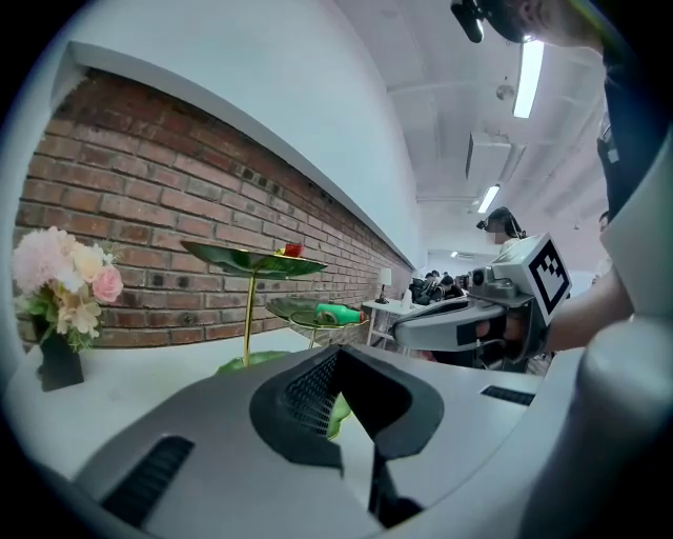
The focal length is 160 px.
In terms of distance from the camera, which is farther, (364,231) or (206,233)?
(364,231)

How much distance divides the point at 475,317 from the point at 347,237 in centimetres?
107.1

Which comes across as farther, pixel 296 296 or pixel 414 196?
pixel 414 196

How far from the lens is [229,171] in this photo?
0.433m

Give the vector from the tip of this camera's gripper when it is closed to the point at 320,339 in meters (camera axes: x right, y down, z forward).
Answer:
(-0.126, 0.410, 0.891)

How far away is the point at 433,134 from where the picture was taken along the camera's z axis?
5.363 ft

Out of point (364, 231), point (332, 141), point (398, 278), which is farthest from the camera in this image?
point (398, 278)

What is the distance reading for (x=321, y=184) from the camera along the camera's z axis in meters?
0.735

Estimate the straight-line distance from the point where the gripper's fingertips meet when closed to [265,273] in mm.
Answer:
113

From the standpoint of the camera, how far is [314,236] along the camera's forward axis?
0.851 metres

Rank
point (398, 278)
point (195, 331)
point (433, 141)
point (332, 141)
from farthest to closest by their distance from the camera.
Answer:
point (398, 278)
point (433, 141)
point (332, 141)
point (195, 331)

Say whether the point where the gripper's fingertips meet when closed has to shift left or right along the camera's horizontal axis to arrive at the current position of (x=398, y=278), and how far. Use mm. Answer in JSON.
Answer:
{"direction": "right", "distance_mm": 1080}

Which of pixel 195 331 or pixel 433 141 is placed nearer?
pixel 195 331

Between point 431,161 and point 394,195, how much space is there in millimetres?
1606

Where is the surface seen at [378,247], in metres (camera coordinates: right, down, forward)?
(0.440, -0.239, 1.707)

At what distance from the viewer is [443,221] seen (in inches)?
146.38

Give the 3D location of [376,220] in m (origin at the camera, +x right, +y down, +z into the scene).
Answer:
(0.305, -0.385, 1.196)

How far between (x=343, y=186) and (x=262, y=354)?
0.792 m

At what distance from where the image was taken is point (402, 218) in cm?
194.7

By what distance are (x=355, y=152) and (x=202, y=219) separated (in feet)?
2.869

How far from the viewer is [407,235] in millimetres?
2316

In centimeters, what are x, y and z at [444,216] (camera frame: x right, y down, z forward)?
(286.6, -144.1, 371.1)

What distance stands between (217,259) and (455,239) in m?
4.808

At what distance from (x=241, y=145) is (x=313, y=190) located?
1.363 ft

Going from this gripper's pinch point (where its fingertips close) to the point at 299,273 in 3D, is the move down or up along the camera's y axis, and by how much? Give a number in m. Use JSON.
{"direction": "up", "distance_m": 0.049}

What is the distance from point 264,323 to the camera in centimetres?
63.8

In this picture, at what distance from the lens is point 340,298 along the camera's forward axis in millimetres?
1156
